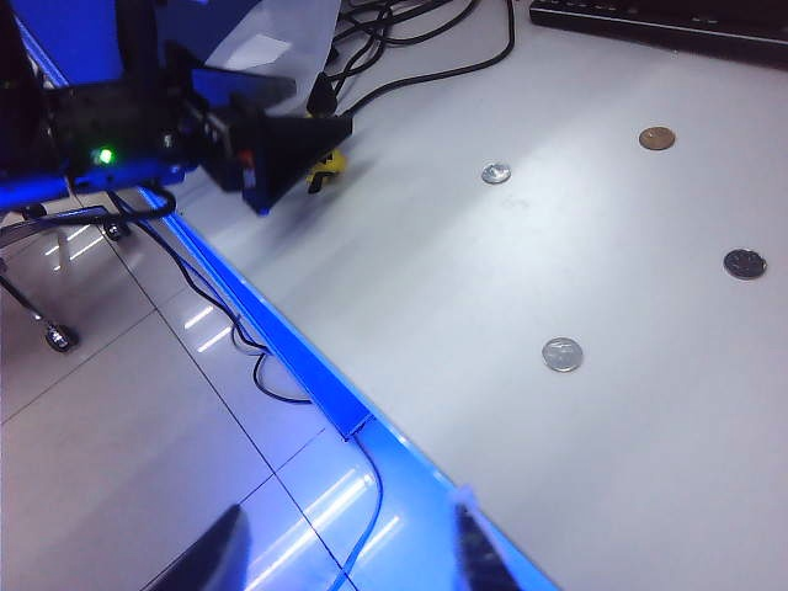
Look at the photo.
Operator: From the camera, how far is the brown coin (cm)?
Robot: about 34.5cm
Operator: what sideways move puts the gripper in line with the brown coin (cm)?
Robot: 16.1cm to the right
